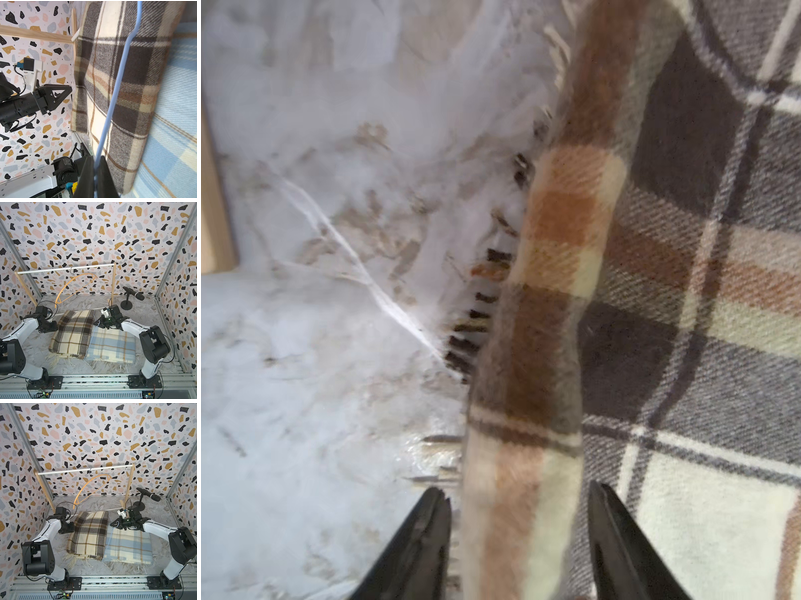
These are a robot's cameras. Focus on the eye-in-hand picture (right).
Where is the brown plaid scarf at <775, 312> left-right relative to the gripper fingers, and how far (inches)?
3.8 in to the right
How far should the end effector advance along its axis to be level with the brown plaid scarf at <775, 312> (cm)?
5.1 cm
